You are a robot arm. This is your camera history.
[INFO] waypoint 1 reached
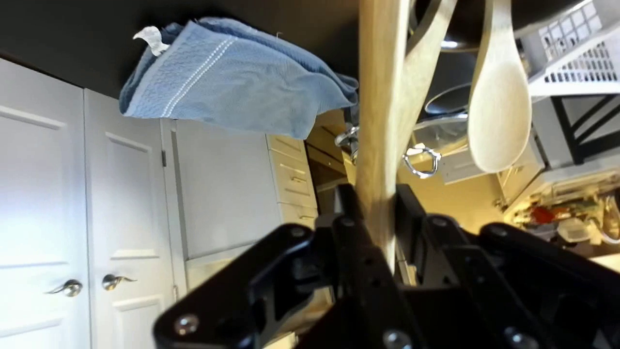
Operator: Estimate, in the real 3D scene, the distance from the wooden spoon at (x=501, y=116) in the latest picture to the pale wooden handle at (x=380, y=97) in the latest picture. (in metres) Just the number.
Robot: 0.17
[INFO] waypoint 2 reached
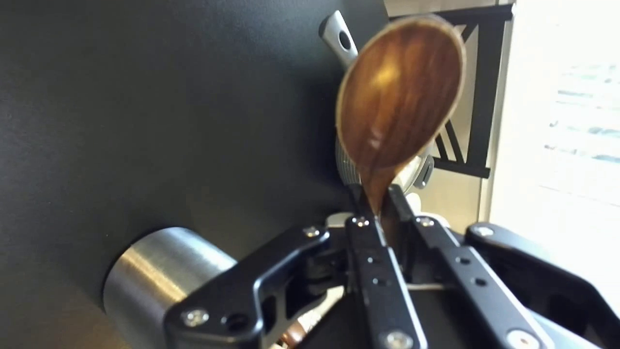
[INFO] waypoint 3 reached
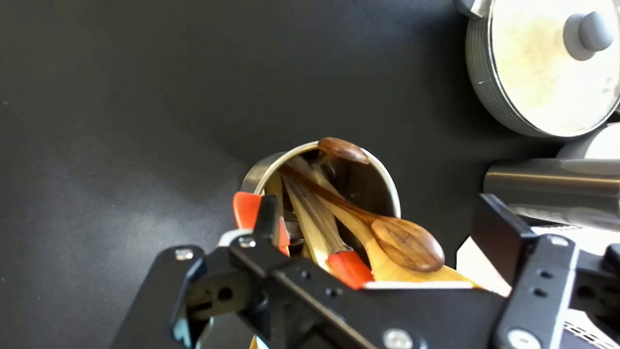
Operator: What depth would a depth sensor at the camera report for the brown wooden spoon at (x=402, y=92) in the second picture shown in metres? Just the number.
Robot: 0.15
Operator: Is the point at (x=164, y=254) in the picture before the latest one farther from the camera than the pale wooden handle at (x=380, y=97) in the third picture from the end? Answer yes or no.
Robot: Yes.
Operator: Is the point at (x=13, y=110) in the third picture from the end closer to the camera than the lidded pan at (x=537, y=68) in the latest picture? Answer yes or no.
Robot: No.
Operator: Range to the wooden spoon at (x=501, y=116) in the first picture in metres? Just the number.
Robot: 0.26
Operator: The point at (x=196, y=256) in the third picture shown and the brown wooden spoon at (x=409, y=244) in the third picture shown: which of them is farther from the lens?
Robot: brown wooden spoon at (x=409, y=244) in the third picture shown
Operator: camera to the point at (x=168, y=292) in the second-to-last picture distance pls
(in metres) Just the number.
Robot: 0.33
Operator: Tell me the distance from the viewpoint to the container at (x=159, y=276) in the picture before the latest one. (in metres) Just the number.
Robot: 0.35
